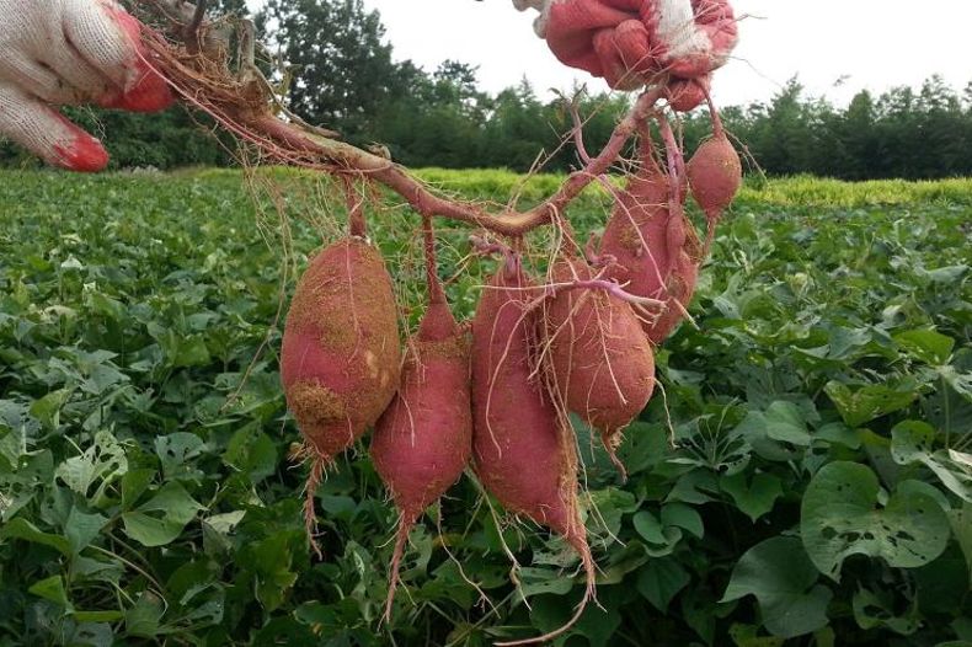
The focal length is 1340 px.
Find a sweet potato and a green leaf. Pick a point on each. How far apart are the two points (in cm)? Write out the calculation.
Sweet potato: pixel (425, 424), depth ≈ 94.3 cm
Green leaf: pixel (868, 523), depth ≈ 105.4 cm
Difference in the image plane ≈ 35.5 cm
Depth difference = 105.4 - 94.3 = 11.1 cm
Total distance = √(difference in the image plane² + depth difference²) = √(35.5² + 11.1²) = 37.2 cm
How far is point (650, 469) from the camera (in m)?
1.274
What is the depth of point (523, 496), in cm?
97.0
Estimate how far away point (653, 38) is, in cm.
97.7
